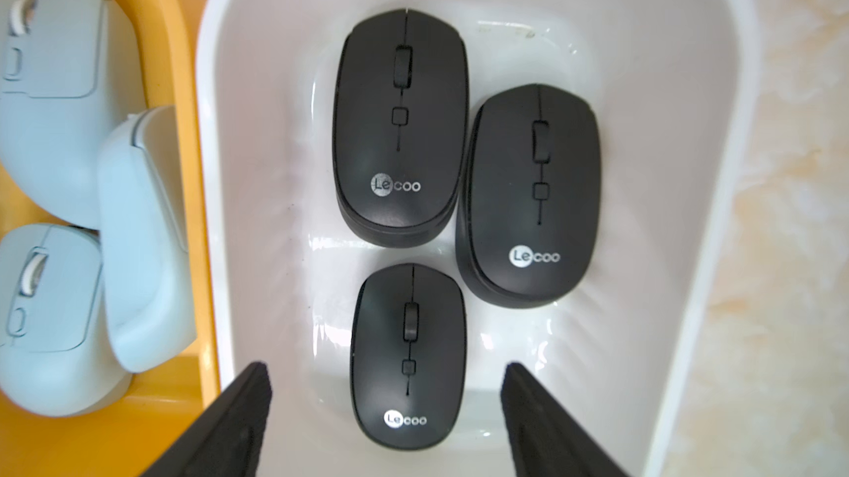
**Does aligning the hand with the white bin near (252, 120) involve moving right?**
no

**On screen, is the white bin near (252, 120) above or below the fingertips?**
above

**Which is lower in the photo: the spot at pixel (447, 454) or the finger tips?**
the spot at pixel (447, 454)

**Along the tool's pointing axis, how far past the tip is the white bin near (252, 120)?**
around 6.0 centimeters

